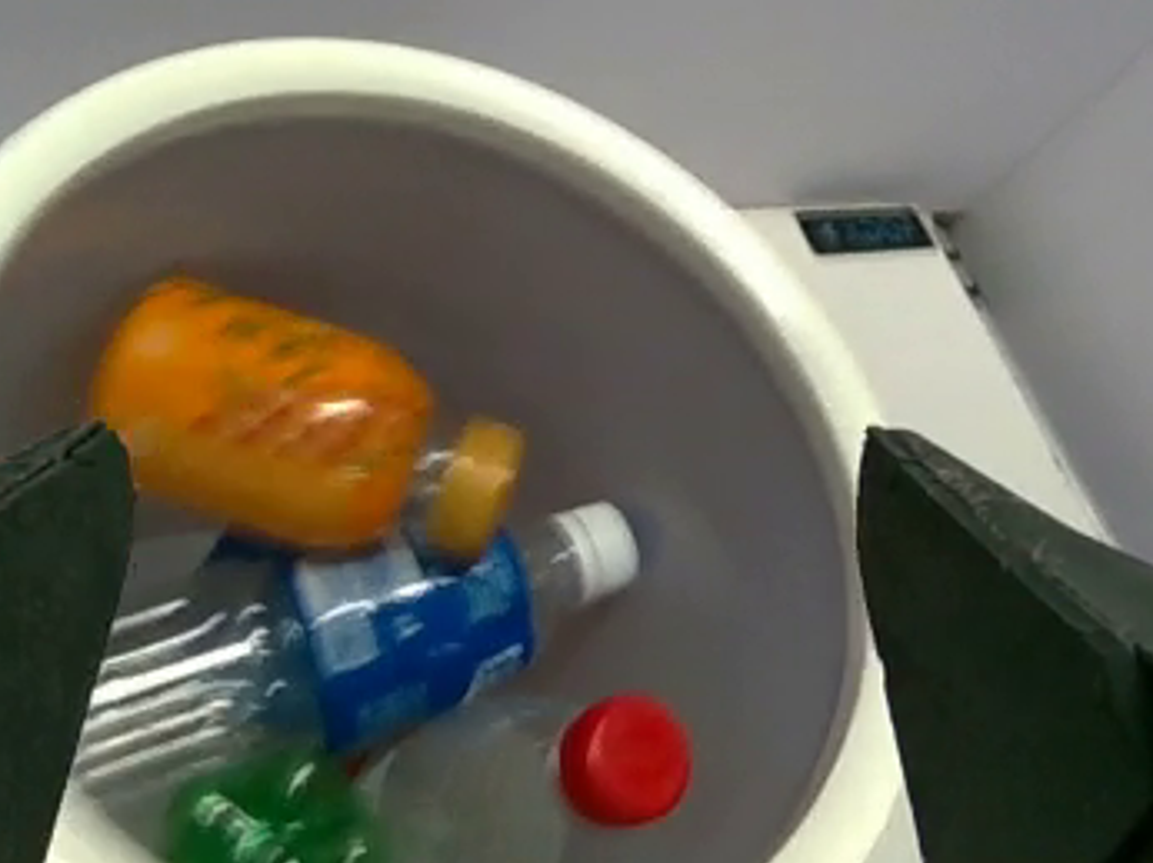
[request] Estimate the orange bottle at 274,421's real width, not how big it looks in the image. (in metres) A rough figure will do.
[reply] 0.06 m
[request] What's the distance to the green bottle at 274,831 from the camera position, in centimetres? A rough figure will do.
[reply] 34 cm
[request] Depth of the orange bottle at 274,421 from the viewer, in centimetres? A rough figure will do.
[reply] 37 cm
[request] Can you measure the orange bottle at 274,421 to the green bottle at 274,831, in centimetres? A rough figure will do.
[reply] 11 cm
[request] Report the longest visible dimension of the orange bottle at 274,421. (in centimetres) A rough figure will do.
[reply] 13 cm
